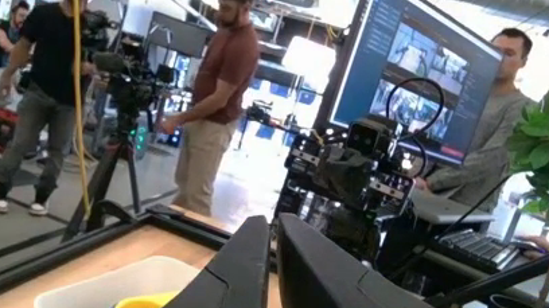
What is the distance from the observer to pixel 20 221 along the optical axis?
2.61 metres

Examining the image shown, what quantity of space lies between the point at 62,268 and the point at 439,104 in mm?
1207

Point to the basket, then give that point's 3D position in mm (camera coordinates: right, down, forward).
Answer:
(106, 292), at (-166, 137, 413)

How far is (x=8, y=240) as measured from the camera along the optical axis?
7.645 feet

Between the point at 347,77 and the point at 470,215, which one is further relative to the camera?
the point at 470,215

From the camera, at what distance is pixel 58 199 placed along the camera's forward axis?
3167 mm

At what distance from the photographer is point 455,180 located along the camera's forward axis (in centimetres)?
164.8

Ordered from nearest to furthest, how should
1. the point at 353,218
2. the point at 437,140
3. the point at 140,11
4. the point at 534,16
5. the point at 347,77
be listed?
the point at 353,218 → the point at 347,77 → the point at 437,140 → the point at 534,16 → the point at 140,11

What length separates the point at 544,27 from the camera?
4.14 meters

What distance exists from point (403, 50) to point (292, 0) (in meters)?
4.03

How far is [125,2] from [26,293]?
5.21m

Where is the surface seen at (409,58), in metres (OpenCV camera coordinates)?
(0.380, -0.271, 1.290)

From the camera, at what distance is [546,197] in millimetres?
619

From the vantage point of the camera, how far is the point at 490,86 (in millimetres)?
1582

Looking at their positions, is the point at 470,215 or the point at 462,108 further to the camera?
the point at 462,108

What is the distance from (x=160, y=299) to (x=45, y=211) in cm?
288.9

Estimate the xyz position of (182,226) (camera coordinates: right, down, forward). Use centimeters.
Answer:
(-17.8, 13.9, 82.0)

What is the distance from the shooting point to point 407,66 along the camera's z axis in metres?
1.29
